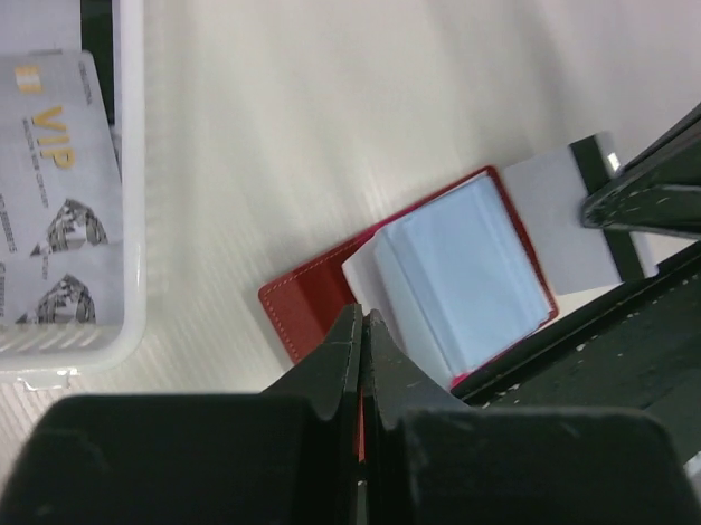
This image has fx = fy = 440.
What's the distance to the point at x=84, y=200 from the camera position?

19.7 cm

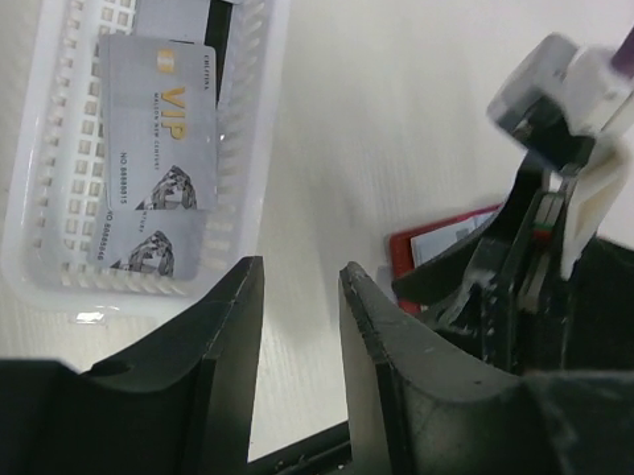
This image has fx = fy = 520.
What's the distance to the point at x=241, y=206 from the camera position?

24.7 cm

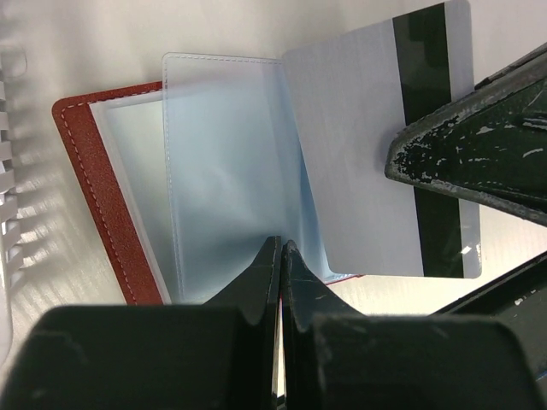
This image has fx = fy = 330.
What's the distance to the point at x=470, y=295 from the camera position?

19.9 cm

